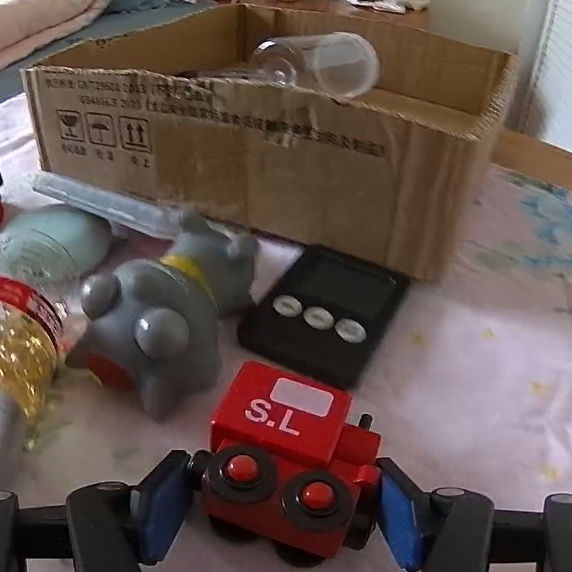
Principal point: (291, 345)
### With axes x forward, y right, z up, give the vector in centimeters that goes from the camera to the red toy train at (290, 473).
(12.7, 0.2, -3.1)

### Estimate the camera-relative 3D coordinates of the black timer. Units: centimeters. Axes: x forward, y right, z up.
(20.9, 1.8, 1.2)

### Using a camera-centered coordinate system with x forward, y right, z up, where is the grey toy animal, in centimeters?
(16.5, -4.2, 0.2)

